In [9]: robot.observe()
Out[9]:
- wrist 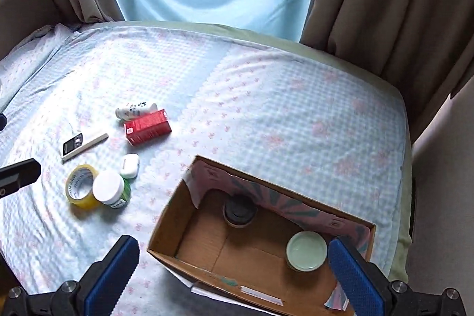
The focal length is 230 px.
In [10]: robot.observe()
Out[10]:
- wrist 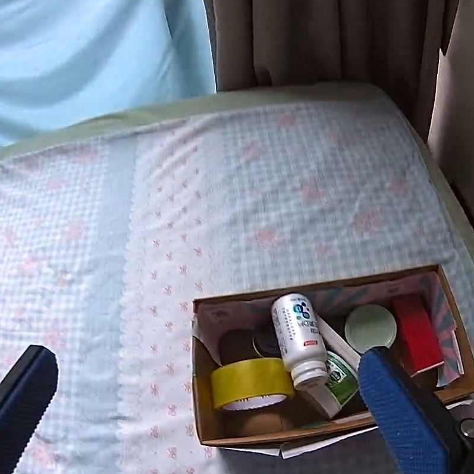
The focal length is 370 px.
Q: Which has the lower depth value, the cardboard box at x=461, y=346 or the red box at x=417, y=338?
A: cardboard box
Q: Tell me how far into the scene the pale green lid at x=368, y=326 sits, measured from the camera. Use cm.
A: 42.5
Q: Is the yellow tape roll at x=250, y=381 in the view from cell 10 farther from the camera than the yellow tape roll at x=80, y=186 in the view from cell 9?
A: No.
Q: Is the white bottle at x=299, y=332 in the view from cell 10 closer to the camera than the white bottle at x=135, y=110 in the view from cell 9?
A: Yes.
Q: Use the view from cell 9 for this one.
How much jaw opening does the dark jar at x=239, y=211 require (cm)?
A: 5.4
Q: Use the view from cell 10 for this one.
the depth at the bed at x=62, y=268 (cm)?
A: 63.0
